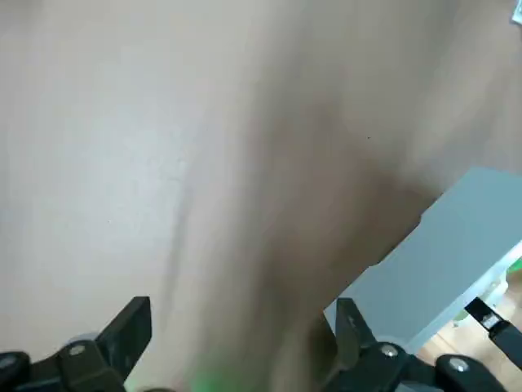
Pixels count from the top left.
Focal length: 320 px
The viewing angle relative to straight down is 16°.
